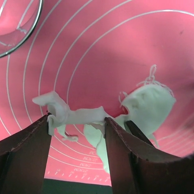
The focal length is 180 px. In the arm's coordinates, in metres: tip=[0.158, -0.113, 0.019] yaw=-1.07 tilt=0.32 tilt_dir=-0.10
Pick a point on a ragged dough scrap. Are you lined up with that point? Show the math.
Ragged dough scrap: pixel (54, 103)
Where the gripper would land: (77, 115)
Error right in the image ≈ -0.018 m
Error up in the image ≈ 0.015 m
Image right, in the arm's axes = (cos(yaw), sin(yaw)) = (cos(-1.07), sin(-1.07)) = (0.480, -0.877)
Image up, in the arm's axes = (-sin(yaw), cos(yaw)) = (0.877, 0.480)
Move = error right × image right + error up × image up = -0.018 × (0.480, -0.877) + 0.015 × (0.877, 0.480) = (0.005, 0.023) m
Target = tip + move = (0.158, -0.113) + (0.005, 0.023) = (0.163, -0.090) m
Length of the move = √(0.005² + 0.023²) = 0.024 m
Lined up (within 0.02 m)? 0.024 ≥ 0.02, so no
